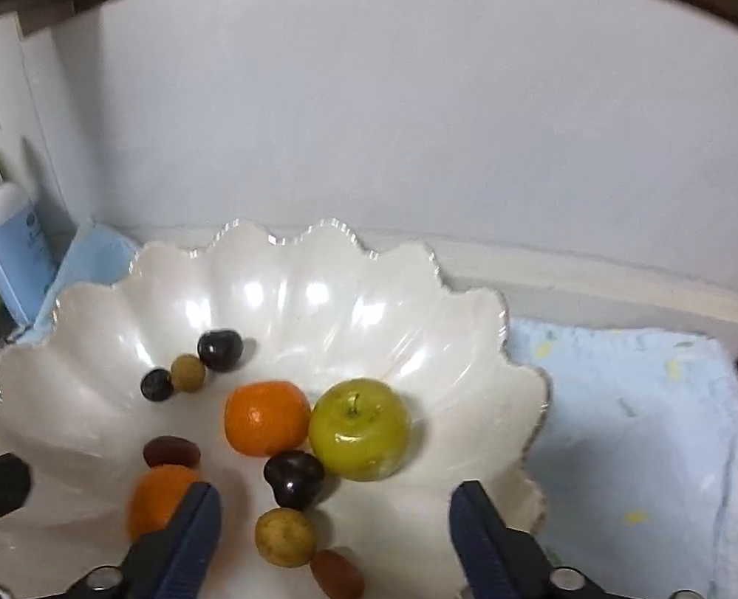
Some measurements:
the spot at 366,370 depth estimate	26.4 cm.
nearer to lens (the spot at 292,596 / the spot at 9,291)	The spot at 292,596.
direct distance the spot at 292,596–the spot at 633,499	18.0 cm.
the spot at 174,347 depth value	28.0 cm.
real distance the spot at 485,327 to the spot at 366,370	7.7 cm.
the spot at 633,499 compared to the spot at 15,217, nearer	The spot at 633,499.
